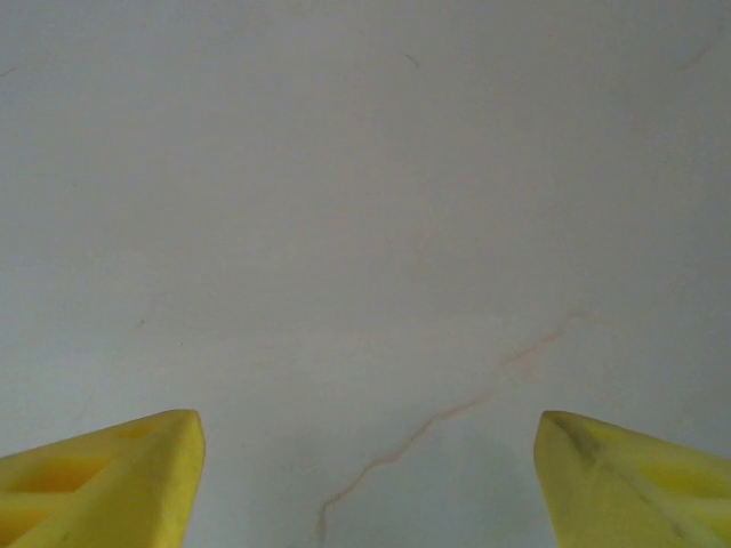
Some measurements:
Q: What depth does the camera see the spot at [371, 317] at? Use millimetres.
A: 157 mm
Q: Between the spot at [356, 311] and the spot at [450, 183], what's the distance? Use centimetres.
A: 6.2 cm
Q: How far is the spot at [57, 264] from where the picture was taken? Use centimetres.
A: 17.4 cm
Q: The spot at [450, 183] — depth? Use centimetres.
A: 17.4 cm
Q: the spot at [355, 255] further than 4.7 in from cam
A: yes
